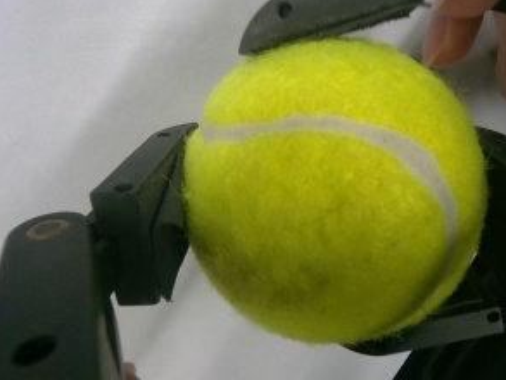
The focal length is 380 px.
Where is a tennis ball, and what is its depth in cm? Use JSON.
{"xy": [334, 187], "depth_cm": 5.4}
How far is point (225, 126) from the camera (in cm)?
6.2
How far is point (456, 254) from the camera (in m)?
0.063
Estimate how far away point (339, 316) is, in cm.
6.1
